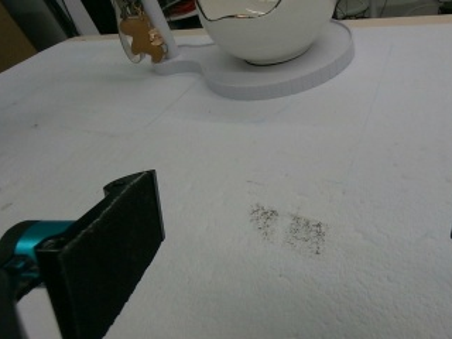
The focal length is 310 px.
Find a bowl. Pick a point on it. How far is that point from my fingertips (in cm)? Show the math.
Where the fingertips would meet: pixel (297, 192), depth ≈ 11.2 cm
Bowl: pixel (264, 30), depth ≈ 26.2 cm
Forward = object depth - fingertip depth = 26.2 - 11.2 = 15.0 cm
Right of the fingertips ≈ -1.6 cm
Down from the fingertips ≈ -12.8 cm
Distance = √(forward² + right² + down²) = √(15.0² + (-1.6)² + (-12.8)²) = 19.8 cm
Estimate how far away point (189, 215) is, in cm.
20.4
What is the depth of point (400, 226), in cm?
16.7
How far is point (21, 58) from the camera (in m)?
1.580
